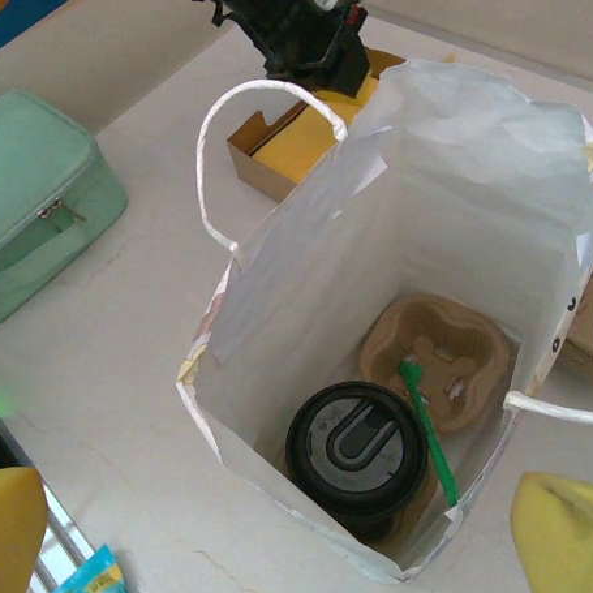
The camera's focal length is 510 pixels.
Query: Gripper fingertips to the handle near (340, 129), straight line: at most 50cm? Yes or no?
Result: yes
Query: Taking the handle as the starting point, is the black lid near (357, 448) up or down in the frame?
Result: down
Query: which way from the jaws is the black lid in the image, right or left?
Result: right
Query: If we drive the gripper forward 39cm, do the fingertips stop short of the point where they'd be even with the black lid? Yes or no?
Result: no
